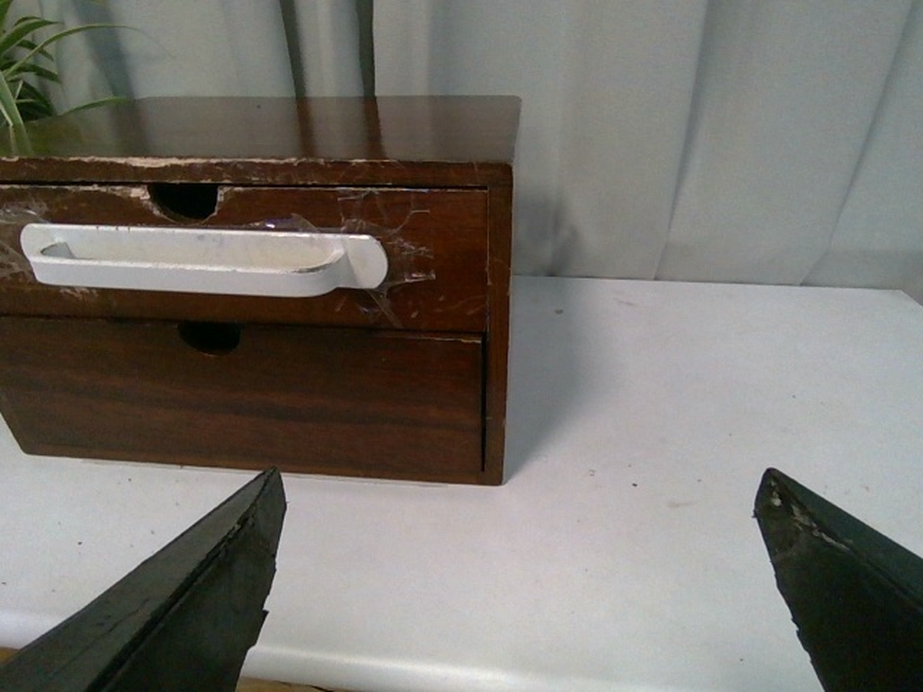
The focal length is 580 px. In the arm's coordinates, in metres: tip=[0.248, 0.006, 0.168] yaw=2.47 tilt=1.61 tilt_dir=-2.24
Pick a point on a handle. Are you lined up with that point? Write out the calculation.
Handle: at (136, 258)
Spot straight below the gripper: below the image
Gap right in the image ~ -0.183 m
Gap up in the image ~ 0.214 m
Image right, in the arm's axes = (cos(yaw), sin(yaw)) = (cos(2.47), sin(2.47)) = (-0.783, 0.622)
Image up, in the arm's axes = (-sin(yaw), cos(yaw)) = (-0.622, -0.783)
Move = gap right * image right + gap up * image up = -0.183 * (-0.783, 0.622) + 0.214 * (-0.622, -0.783) = (0.010, -0.281) m
Goal = tip + move = (0.248, 0.006) + (0.010, -0.281) = (0.258, -0.275) m
Length of the move = sqrt(0.010**2 + (-0.281)**2) = 0.281 m
Lined up (within 0.02 m)? 0.281 >= 0.02, so no
